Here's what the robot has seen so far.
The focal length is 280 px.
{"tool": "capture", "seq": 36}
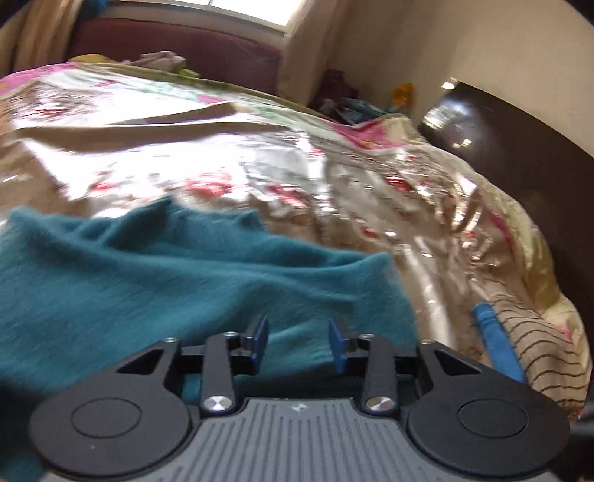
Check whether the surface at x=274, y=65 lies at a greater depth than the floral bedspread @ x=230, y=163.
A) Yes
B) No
A) Yes
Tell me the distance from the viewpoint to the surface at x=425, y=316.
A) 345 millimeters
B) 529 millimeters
A) 345 millimeters
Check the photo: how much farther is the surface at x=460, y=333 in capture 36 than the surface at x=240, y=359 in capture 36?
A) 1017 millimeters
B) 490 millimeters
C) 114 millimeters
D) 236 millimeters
D) 236 millimeters
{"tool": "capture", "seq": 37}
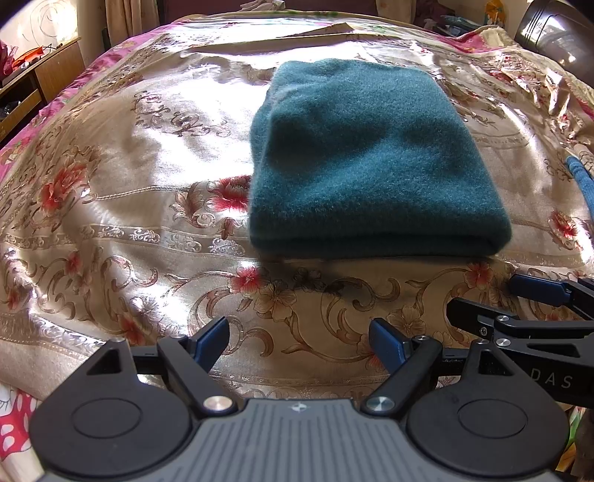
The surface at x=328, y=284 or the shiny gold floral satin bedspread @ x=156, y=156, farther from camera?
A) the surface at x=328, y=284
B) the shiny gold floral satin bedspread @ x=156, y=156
B) the shiny gold floral satin bedspread @ x=156, y=156
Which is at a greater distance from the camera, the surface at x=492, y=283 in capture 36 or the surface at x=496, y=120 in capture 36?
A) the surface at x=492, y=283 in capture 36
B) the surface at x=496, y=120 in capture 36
B) the surface at x=496, y=120 in capture 36
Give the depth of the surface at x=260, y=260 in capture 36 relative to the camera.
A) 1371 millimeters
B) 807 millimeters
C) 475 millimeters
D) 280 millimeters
D) 280 millimeters
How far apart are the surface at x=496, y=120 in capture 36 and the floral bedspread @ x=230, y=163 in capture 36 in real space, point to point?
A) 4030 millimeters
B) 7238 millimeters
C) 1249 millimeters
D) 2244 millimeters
C) 1249 millimeters
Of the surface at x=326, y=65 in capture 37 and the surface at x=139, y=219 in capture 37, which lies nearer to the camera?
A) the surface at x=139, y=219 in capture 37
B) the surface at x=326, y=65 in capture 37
A) the surface at x=139, y=219 in capture 37
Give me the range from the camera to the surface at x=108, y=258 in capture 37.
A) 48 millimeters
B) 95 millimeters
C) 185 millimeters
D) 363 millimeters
C) 185 millimeters
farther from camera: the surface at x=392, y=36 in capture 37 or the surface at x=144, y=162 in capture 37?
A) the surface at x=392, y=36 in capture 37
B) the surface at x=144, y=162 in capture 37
A) the surface at x=392, y=36 in capture 37
